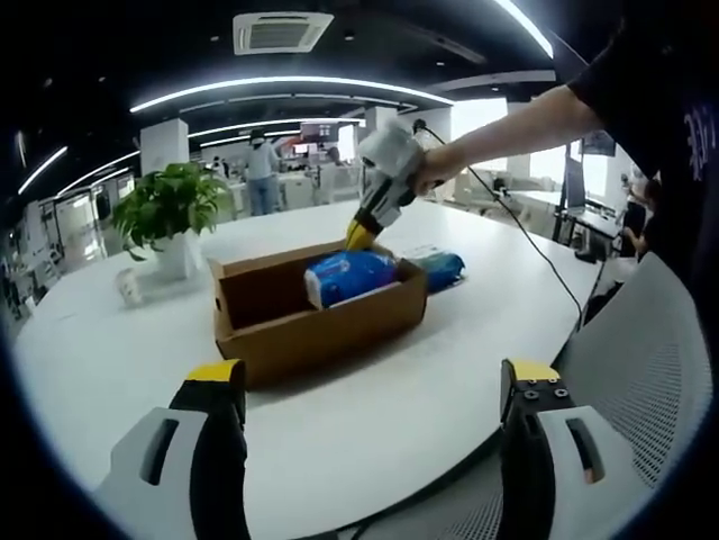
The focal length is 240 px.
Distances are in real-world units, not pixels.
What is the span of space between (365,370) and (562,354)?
31.1 cm

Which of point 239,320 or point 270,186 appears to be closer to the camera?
point 239,320

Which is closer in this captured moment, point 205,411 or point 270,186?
point 205,411

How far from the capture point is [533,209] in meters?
1.971

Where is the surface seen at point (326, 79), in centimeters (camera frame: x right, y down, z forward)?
(-83.0, -352.6, 359.8)

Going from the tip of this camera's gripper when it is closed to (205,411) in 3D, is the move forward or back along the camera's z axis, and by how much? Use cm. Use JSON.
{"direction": "back", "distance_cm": 6.8}

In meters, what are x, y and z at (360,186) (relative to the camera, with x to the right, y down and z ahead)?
(-0.124, -1.035, 3.201)

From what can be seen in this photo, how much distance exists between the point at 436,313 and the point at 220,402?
0.373 metres

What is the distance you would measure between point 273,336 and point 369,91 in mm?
6412

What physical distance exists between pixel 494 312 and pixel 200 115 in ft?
22.190

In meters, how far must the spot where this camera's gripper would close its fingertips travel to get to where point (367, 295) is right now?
0.162

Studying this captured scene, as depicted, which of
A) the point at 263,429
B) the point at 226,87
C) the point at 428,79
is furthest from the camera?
the point at 428,79

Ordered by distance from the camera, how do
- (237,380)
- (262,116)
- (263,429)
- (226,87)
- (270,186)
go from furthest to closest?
1. (262,116)
2. (226,87)
3. (270,186)
4. (263,429)
5. (237,380)

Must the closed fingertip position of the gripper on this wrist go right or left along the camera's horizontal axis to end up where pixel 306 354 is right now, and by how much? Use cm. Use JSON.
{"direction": "left", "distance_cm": 7.4}

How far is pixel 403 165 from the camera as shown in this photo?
0.289m

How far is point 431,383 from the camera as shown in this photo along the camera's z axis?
0.261 m

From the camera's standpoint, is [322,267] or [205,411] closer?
[205,411]

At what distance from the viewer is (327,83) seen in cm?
422.7

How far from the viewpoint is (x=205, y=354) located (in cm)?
28.5

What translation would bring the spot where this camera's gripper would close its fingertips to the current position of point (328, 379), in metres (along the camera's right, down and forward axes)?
(-0.048, 0.099, 0.146)

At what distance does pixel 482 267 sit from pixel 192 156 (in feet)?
24.844

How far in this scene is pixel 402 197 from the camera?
1.059ft

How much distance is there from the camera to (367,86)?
178.11 inches

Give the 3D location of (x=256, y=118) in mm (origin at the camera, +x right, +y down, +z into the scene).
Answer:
(-3119, -3943, 5225)

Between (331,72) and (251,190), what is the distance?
123.62 inches

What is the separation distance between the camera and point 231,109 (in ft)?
14.317

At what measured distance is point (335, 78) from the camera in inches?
143.29
